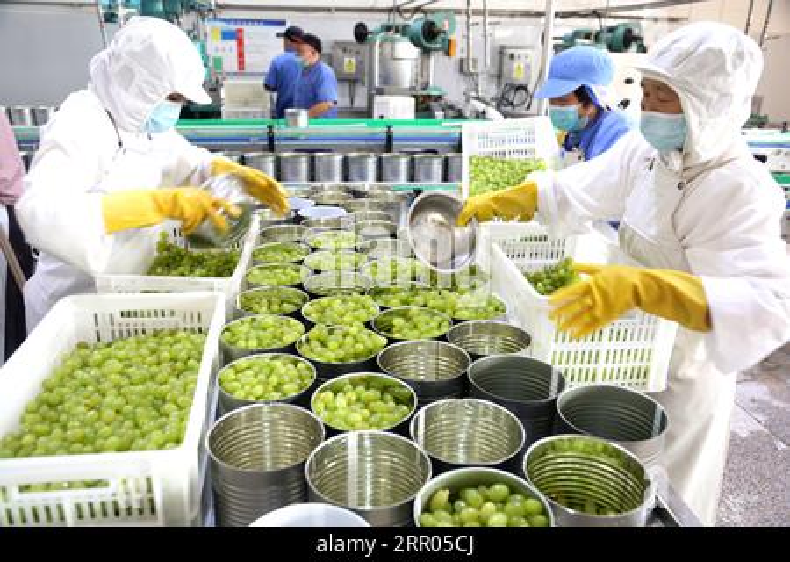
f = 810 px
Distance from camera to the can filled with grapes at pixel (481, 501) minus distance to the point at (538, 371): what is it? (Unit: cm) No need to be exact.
-25 cm
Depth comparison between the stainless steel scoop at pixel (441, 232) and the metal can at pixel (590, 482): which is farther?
The stainless steel scoop
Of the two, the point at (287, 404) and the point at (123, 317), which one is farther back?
The point at (123, 317)
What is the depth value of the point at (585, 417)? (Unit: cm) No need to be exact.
116 cm
